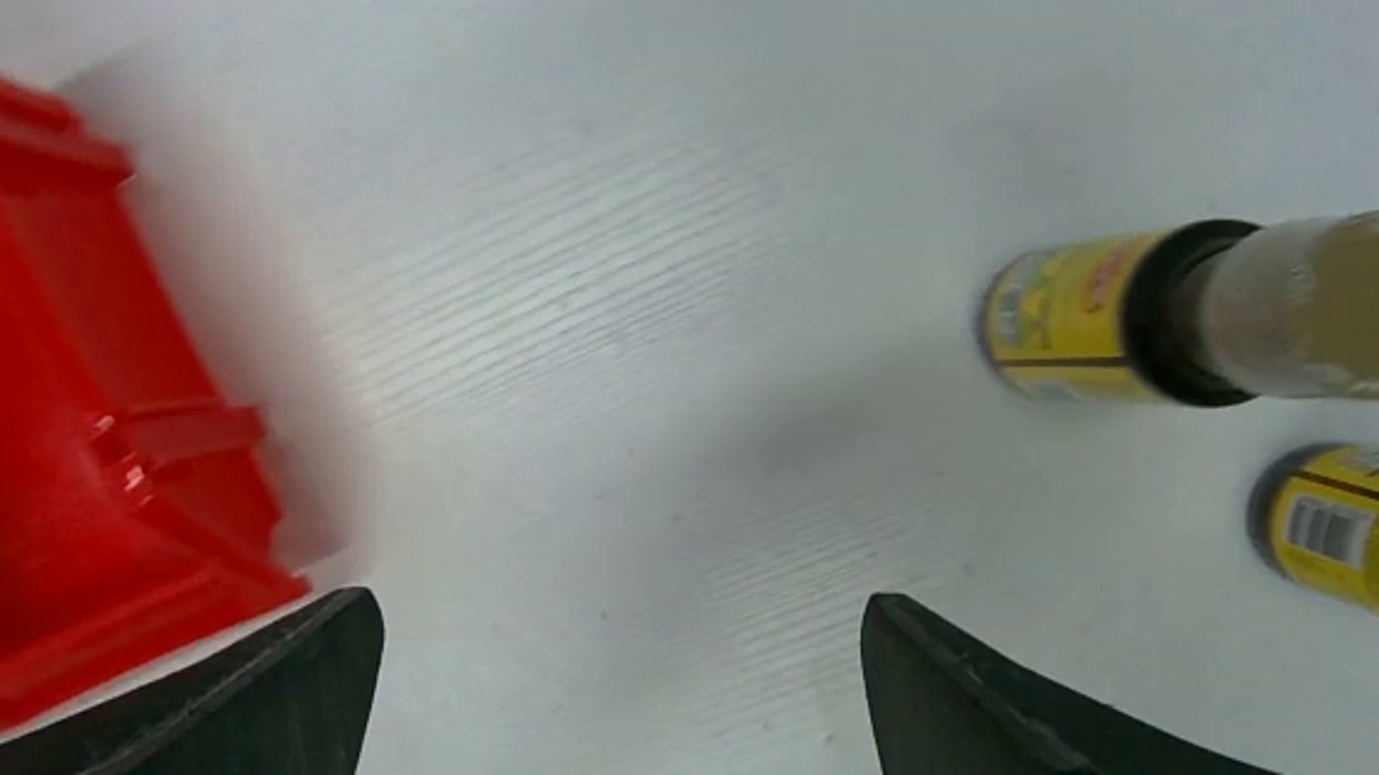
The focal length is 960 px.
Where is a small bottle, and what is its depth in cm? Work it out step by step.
Location: (1345, 519)
Edge pixels: (1341, 597), (1378, 448)
Size in pixels = √((1378 - 1341)² + (597 - 448)²) = 154 px
Real size ≈ 4.2 cm
Depth = focal length · real size / size in pixels = 960 · 4.2 / 154 = 26.2 cm
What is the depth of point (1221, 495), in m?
0.29
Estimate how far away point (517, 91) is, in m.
0.28
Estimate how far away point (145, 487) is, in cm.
23.1
